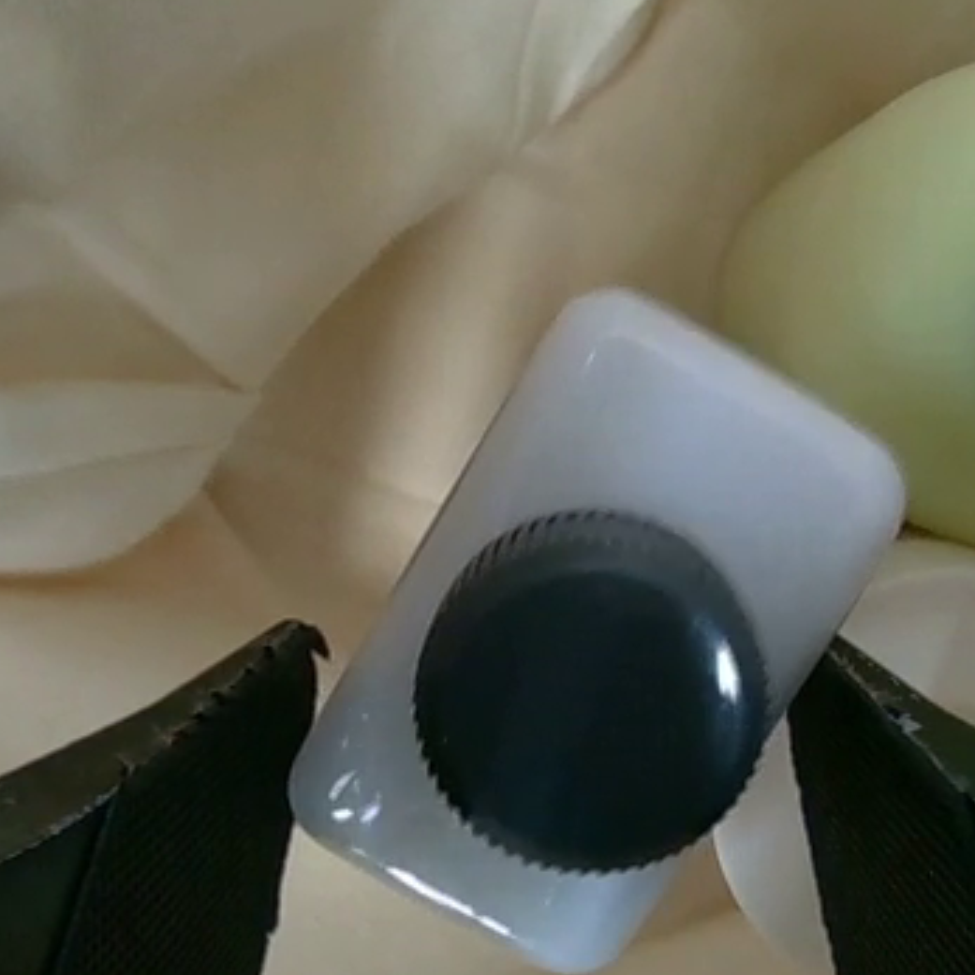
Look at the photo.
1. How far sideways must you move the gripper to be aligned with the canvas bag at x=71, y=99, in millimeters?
48 millimeters to the left
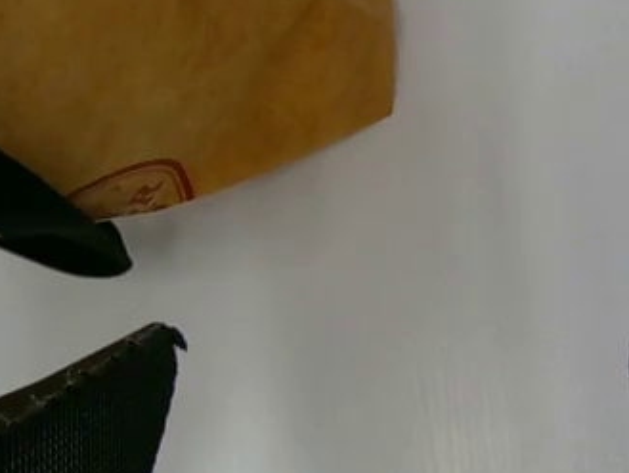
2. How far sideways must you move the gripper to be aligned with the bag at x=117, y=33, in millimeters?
132 millimeters to the left
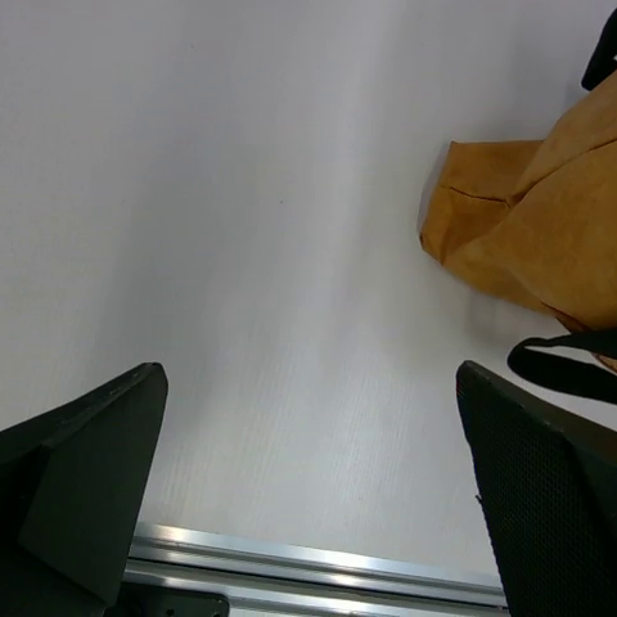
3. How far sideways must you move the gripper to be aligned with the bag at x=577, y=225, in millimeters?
176 millimeters to the right
